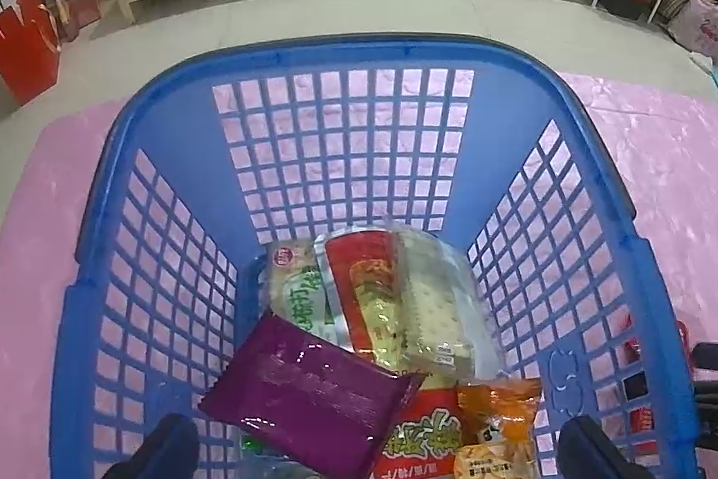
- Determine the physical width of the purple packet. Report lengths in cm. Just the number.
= 4.8
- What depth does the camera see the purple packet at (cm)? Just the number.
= 16.0
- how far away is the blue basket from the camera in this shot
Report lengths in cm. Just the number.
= 18.8
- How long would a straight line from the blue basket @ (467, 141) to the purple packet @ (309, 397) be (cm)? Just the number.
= 13.4
